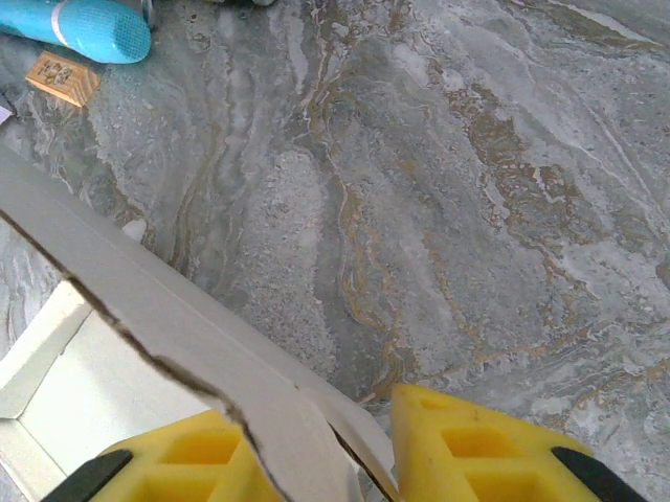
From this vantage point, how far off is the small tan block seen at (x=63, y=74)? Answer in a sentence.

It's 0.331 m away.

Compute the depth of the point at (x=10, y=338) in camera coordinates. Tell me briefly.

Around 0.283 m.

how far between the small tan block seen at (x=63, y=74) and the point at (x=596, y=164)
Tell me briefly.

Somewhere around 0.393 m.

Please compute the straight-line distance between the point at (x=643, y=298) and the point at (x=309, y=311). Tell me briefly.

Approximately 0.170 m.

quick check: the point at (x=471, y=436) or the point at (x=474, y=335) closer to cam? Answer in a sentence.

The point at (x=471, y=436) is closer.

